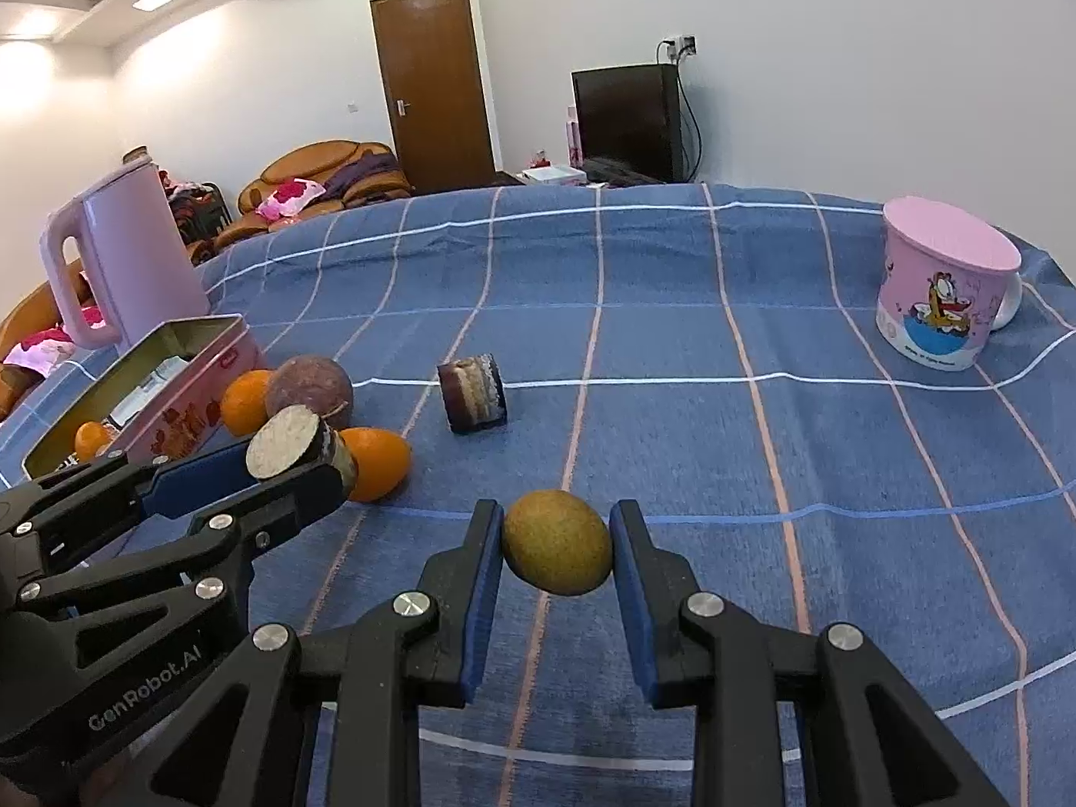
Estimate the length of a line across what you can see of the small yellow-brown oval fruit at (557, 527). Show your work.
True span ≈ 2.6 cm
Edge pixels: (557, 489), (557, 595)
Apparent span = 595 - 489 = 106 px
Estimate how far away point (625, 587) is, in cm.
9.1
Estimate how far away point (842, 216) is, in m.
0.299
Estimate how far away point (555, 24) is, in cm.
205.3
